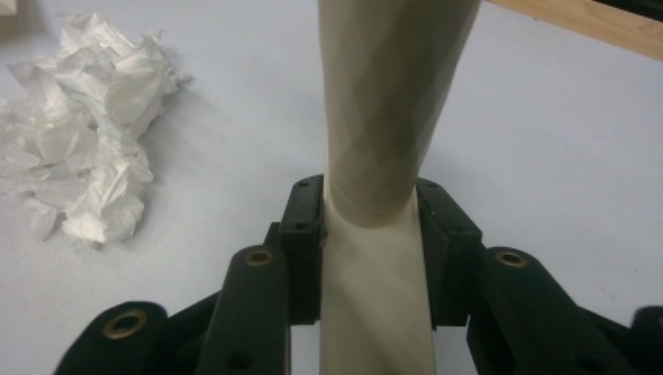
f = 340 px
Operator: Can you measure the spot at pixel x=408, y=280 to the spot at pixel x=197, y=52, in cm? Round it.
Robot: 25 centimetres
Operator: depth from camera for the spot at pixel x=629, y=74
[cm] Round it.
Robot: 25 centimetres
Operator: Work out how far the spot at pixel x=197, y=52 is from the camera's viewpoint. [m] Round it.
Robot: 0.26 metres
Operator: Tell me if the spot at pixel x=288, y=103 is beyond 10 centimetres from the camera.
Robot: Yes
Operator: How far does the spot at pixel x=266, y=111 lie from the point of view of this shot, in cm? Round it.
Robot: 23 centimetres
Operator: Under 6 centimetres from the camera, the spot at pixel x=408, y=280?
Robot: No
